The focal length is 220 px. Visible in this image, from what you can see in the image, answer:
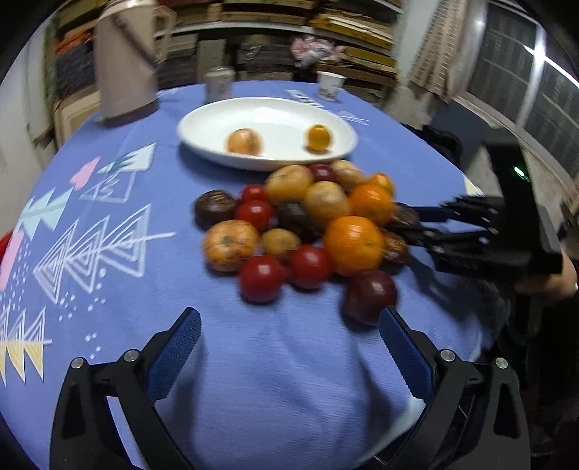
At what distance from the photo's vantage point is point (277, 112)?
1.203 ft

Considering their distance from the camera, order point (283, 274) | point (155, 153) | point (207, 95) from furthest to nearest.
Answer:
point (207, 95), point (155, 153), point (283, 274)

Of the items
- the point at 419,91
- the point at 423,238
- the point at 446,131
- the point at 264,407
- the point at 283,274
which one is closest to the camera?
the point at 264,407

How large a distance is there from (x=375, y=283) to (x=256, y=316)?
8.2cm

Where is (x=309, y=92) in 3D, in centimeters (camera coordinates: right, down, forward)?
(6.1, -48.5, 57.8)

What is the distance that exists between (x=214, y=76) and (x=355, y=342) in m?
0.535

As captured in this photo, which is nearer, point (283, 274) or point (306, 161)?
point (283, 274)

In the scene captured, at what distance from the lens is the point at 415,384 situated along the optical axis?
66 millimetres

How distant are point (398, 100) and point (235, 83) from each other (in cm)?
151.4

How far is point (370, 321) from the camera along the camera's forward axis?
132 millimetres

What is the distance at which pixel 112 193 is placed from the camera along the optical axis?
0.669ft

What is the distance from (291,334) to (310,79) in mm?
1643

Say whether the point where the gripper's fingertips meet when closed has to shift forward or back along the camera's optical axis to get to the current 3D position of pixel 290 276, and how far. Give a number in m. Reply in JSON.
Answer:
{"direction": "forward", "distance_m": 0.033}

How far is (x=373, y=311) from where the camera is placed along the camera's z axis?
5.05 inches

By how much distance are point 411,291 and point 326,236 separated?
9.4 centimetres

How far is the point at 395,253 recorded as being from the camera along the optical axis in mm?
176

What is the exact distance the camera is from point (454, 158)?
2.927 ft

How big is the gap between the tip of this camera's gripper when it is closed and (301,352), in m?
0.036

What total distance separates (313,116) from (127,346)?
42.2 cm

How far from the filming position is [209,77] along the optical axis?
362 millimetres

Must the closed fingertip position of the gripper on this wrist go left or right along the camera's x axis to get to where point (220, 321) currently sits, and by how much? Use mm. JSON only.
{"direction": "left", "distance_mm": 47}

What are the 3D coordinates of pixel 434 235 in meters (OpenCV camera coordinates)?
(0.125, -0.009, 0.164)

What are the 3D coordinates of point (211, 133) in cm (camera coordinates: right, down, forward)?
(-12.1, -17.4, 29.6)

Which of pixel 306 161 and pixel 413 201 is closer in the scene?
pixel 306 161

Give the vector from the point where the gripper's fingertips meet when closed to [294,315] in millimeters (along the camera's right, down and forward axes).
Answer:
(3, 14, 20)

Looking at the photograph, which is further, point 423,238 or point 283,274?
point 423,238

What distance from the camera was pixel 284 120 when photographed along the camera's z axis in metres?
0.359
